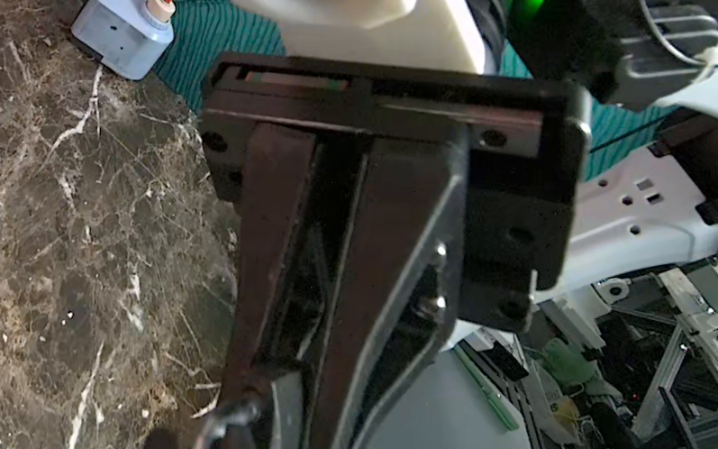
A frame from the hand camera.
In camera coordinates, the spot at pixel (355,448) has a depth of 0.152 metres.
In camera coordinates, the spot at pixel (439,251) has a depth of 0.159 metres.
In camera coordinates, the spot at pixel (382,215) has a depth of 0.146 metres.
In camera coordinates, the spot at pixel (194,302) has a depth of 0.520 metres.
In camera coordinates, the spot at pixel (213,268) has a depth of 0.563 metres.
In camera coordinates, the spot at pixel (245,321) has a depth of 0.142 metres.
